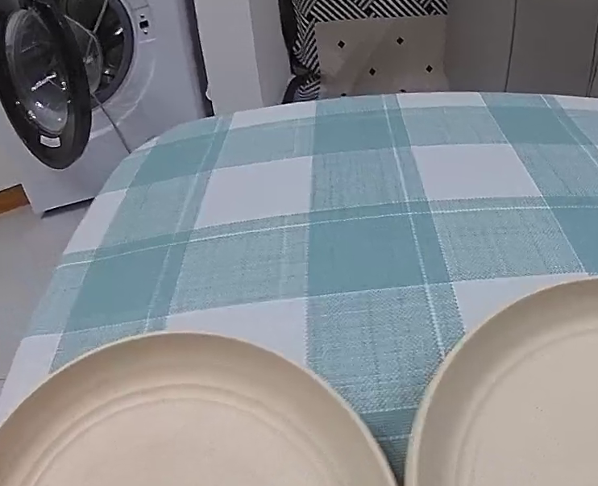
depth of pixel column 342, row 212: 12.2 in.
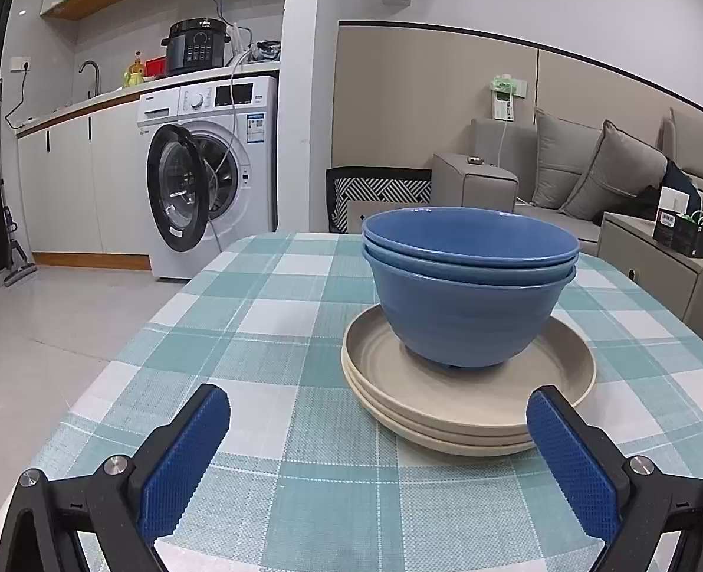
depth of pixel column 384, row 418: 8.3 in.
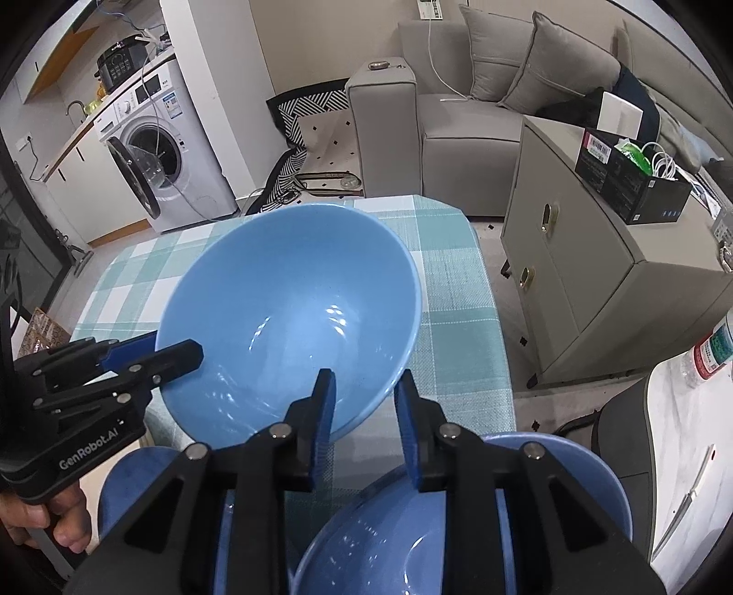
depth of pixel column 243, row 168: 41.5 in.
